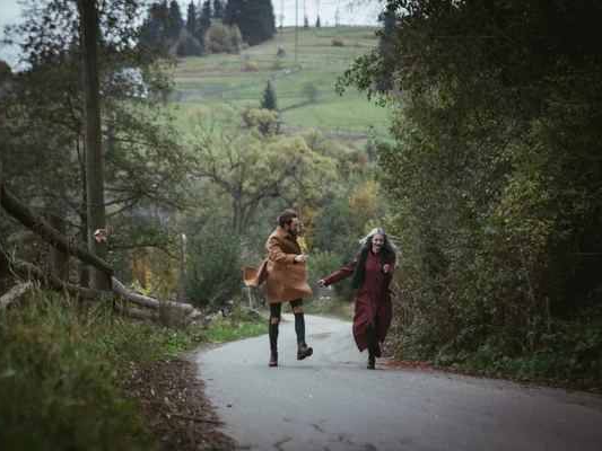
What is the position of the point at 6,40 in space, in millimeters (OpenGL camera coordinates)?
(-9329, 5880, -19639)

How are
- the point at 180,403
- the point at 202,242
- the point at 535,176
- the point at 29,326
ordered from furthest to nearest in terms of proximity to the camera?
the point at 202,242
the point at 535,176
the point at 180,403
the point at 29,326

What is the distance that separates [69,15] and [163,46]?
3.46 m

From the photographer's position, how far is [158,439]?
13.9 feet

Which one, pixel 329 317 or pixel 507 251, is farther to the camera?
pixel 329 317

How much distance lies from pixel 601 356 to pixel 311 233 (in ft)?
175

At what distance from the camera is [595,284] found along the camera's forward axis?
999 centimetres

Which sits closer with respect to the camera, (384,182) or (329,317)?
(384,182)

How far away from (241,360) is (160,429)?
21.5 feet

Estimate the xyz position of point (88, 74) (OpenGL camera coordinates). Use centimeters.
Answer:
(-465, 330, -1363)

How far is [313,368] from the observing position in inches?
366

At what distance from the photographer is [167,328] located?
44.4 feet

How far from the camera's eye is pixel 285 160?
51298mm

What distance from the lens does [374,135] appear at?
16.6 meters

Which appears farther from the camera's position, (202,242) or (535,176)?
(202,242)

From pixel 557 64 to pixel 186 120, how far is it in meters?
45.2

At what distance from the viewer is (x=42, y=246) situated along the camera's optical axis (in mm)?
10225

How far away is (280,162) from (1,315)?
46.7 meters

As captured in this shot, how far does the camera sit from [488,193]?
443 inches

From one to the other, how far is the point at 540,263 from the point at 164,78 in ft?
53.7

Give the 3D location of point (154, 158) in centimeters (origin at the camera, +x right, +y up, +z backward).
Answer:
(-530, 243, -2251)

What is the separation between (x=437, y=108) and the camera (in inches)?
507

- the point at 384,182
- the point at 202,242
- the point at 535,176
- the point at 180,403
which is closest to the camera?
the point at 180,403
